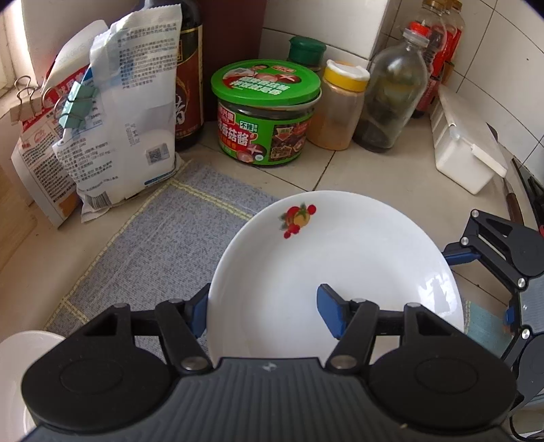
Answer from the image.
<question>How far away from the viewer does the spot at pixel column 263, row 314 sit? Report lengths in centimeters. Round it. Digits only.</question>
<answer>15</answer>
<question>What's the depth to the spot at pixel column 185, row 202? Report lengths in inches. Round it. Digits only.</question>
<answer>8</answer>
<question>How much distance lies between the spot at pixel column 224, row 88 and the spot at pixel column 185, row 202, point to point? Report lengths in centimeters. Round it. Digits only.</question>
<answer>11</answer>
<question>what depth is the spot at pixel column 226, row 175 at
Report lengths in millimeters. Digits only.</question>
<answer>235</answer>
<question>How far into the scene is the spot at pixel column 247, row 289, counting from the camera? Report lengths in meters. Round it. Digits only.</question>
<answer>0.15</answer>
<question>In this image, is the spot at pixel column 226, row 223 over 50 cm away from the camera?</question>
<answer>no</answer>
